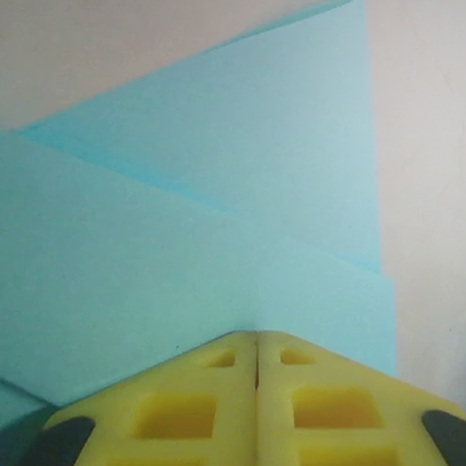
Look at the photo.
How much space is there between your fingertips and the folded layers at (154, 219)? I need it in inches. 1.5in
